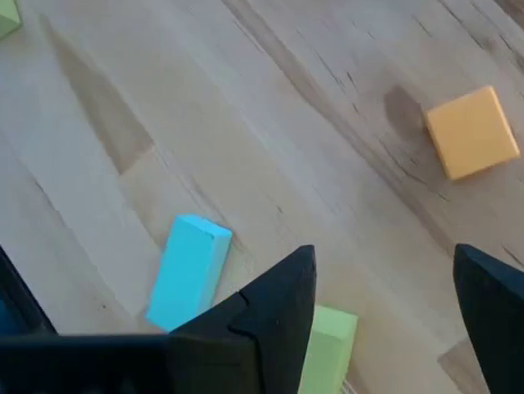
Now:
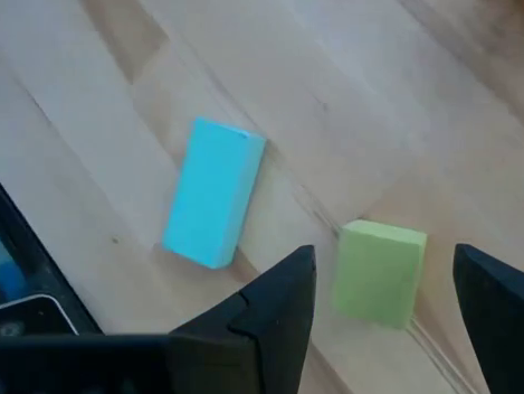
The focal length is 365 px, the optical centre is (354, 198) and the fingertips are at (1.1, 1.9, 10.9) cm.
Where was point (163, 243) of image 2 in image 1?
[146, 310]
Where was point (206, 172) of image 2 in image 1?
[182, 260]
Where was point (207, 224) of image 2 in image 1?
[182, 301]
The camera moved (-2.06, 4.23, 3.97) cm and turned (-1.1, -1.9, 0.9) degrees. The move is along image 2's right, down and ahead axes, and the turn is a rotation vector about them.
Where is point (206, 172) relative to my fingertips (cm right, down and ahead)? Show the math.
Same point in image 1: (182, 260)
Lens distortion: small
Corrected for the turn = (182, 260) rotated by (1.1, 1.9, -0.9) degrees = (198, 254)
Shift in y = 254 - 172 = 82 px
Pixels from centre = 254 - 198 = 56 px
Depth = (focal length * move down - pixels from centre * move ahead) / shift = (365 * 4.23 - 56 * 3.97) / 82 = (1543.95 - 222.32) / 82 = 1321.63 / 82 = 16.1 cm
Right of the camera = (x - centre x) * depth / focal length = (206 - 354) * 16.1 / 365 = -6.5 cm
Down from the camera = (y - centre y) * depth / focal length = (172 - 198) * 16.1 / 365 = -1.1 cm
From the fingertips = (right, down, depth) - fingertips = (-6.5, -1.1, 16.1) - (1.1, 1.9, 10.9) = (-7.6, -3.0, 5.2) cm
Would the fingertips close on that exact spot? no
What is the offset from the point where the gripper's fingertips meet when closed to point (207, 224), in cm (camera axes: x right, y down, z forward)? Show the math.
Same point in image 1: (182, 301)
Lens distortion: small
Corrected for the turn = (182, 301) rotated by (1.1, 1.9, -0.9) degrees = (199, 295)
Shift in y = 295 - 224 = 71 px
Pixels from centre = 295 - 198 = 97 px
Depth = (focal length * move down - pixels from centre * move ahead) / shift = (365 * 4.23 - 97 * 3.97) / 71 = (1543.95 - 385.09) / 71 = 1158.86 / 71 = 16.3 cm
Right of the camera = (x - centre x) * depth / focal length = (207 - 354) * 16.3 / 365 = -6.6 cm
Down from the camera = (y - centre y) * depth / focal length = (224 - 198) * 16.3 / 365 = 1.2 cm
From the fingertips = (right, down, depth) - fingertips = (-6.6, 1.2, 16.3) - (1.1, 1.9, 10.9) = (-7.7, -0.7, 5.4) cm
Would the fingertips close on that exact spot? no
